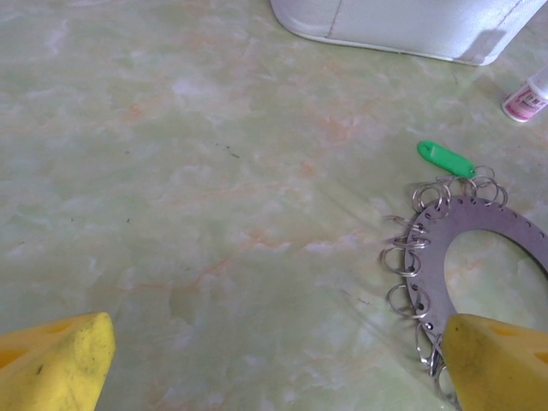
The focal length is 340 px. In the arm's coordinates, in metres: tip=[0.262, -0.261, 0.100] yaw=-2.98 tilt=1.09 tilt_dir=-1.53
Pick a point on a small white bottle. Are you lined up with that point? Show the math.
Small white bottle: at (524, 103)
Going straight down, the gripper lands at: (237, 354)
Error right in the picture ≈ 0.241 m
Error up in the picture ≈ 0.219 m
Picture right, in the arm's axes = (cos(yaw), sin(yaw)) = (cos(-2.98), sin(-2.98)) = (-0.987, -0.161)
Picture up, in the arm's axes = (-sin(yaw), cos(yaw)) = (0.161, -0.987)
Move = error right × picture right + error up × picture up = 0.241 × (-0.987, -0.161) + 0.219 × (0.161, -0.987) = (-0.203, -0.255) m
New position = tip + move = (0.262, -0.261) + (-0.203, -0.255) = (0.059, -0.516) m
Length of the move = √((-0.203)² + (-0.255)²) = 0.326 m
Lined up (within 0.02 m)? 0.326 ≥ 0.02, so no
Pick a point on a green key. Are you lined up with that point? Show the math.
Green key: at (459, 166)
Going straight down, the gripper lands at: (237, 354)
Error right in the picture ≈ 0.162 m
Error up in the picture ≈ 0.143 m
Picture right, in the arm's axes = (cos(yaw), sin(yaw)) = (cos(-2.98), sin(-2.98)) = (-0.987, -0.161)
Picture up, in the arm's axes = (-sin(yaw), cos(yaw)) = (0.161, -0.987)
Move = error right × picture right + error up × picture up = 0.162 × (-0.987, -0.161) + 0.143 × (0.161, -0.987) = (-0.137, -0.167) m
New position = tip + move = (0.262, -0.261) + (-0.137, -0.167) = (0.125, -0.428) m
Length of the move = √((-0.137)² + (-0.167)²) = 0.216 m
Lined up (within 0.02 m)? 0.216 ≥ 0.02, so no
